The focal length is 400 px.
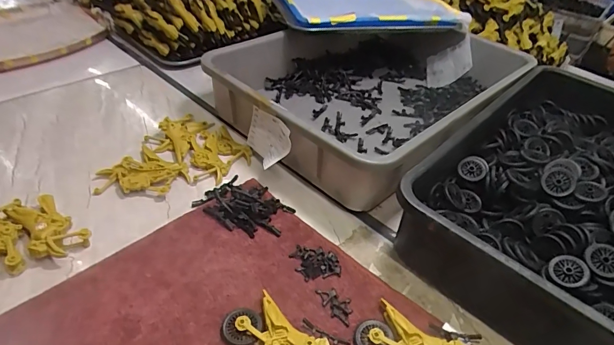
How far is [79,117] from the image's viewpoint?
24.17 inches

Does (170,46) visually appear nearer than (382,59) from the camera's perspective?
Yes

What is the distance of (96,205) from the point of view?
0.49 meters

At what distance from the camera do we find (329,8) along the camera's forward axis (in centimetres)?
84.4

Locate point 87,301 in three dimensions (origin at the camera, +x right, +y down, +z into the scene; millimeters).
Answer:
(-214, 125, 389)

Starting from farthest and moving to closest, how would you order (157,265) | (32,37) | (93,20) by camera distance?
(93,20) > (32,37) > (157,265)

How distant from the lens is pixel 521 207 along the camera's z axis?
49.9cm

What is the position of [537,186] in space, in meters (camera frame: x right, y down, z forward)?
(0.291, 0.018, 0.504)

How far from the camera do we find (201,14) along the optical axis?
73.8cm

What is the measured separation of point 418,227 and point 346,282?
9.8 cm

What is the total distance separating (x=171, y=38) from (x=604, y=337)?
73.5 centimetres

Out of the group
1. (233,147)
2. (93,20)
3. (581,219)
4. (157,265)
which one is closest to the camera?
(157,265)

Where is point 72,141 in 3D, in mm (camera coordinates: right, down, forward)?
(-337, -45, 574)

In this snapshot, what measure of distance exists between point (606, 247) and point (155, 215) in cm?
50.8

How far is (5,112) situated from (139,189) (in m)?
0.28

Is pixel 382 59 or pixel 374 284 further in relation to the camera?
pixel 382 59

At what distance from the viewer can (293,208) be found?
1.684ft

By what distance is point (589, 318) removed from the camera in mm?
328

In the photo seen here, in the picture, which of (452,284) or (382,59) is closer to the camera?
(452,284)

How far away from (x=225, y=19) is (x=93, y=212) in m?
0.46

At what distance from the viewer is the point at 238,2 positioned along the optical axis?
0.83 meters

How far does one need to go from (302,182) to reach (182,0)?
1.450ft

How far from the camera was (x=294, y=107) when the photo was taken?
2.294ft
